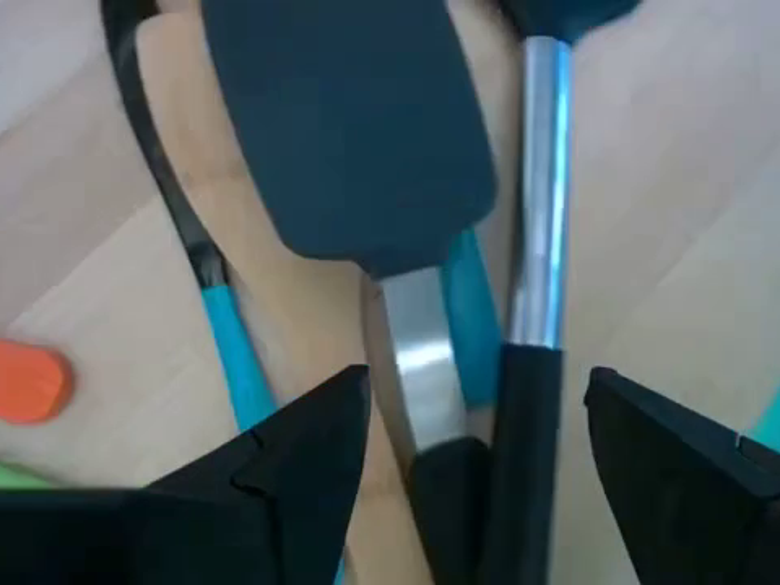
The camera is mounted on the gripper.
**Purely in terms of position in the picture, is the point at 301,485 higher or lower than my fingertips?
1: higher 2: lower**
2

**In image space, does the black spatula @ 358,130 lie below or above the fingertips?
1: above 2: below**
1

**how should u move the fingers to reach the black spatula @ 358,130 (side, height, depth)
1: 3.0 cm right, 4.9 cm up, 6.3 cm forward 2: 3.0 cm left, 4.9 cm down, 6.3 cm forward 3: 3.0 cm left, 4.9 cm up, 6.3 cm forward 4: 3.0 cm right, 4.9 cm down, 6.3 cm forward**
3

